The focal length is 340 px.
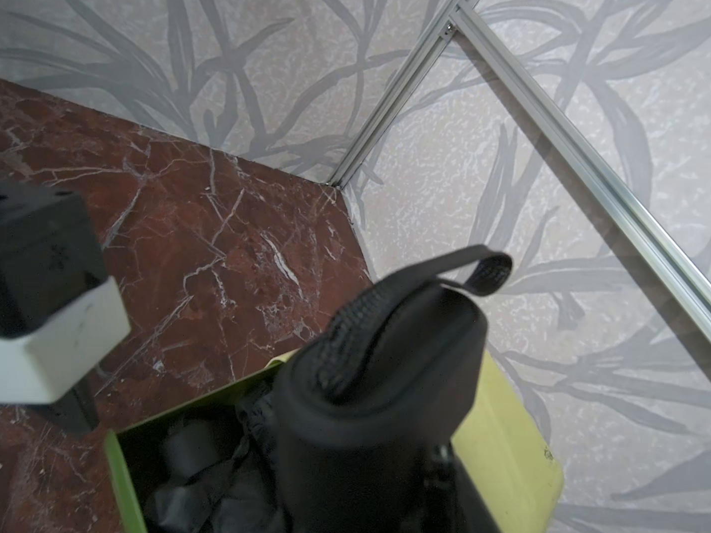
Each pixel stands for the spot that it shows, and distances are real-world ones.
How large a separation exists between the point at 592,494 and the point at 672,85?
45.3cm

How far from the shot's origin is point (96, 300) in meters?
0.10

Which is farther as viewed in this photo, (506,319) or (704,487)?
(506,319)

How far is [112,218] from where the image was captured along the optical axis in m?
0.44

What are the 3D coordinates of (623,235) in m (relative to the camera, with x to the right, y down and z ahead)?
(0.322, -0.035, 0.382)

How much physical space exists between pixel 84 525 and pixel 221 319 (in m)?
0.21

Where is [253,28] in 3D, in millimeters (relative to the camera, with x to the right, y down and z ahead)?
(-159, -351, 554)

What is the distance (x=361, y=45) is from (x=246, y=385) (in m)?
0.60

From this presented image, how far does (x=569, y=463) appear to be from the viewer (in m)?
0.40

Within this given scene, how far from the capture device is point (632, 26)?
39.5 cm

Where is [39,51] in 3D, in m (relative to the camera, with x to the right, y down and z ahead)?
(-0.436, -0.278, 0.510)

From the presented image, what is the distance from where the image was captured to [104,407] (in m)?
0.33

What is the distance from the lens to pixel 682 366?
1.081 feet

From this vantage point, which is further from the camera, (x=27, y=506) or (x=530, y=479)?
(x=27, y=506)

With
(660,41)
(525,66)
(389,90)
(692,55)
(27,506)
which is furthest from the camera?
(389,90)

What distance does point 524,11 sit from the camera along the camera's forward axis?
505 millimetres

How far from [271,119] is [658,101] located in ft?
1.98

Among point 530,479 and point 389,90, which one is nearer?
point 530,479

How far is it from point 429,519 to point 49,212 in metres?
0.11

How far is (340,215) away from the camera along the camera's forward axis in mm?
720

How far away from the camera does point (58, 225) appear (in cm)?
8.9

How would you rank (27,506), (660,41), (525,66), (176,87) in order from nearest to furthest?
(27,506), (660,41), (525,66), (176,87)

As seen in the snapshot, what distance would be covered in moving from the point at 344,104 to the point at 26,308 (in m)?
0.69
